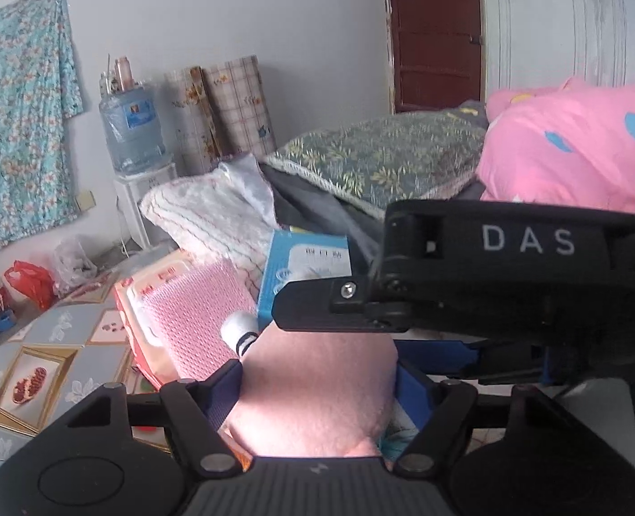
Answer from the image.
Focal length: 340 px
**Question:** Which is at less depth: the spot at pixel (102,300) or the pink plush toy at (315,389)?
**Answer:** pink plush toy at (315,389)

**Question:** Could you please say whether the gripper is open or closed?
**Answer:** The gripper is partly open, with its fingers on either side of a soft pink object.

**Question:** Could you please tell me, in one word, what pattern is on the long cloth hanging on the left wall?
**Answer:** Floral

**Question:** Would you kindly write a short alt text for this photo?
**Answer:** A black robotic gripper holds a soft pink object in a room with pillows, boxes and a water dispenser.

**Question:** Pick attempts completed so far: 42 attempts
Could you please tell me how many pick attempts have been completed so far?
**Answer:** 42 attempts

**Question:** Depth check: which is nearer the camera, the spot at pixel (544,146) or the spot at pixel (341,38)?
**Answer:** spot at pixel (544,146)

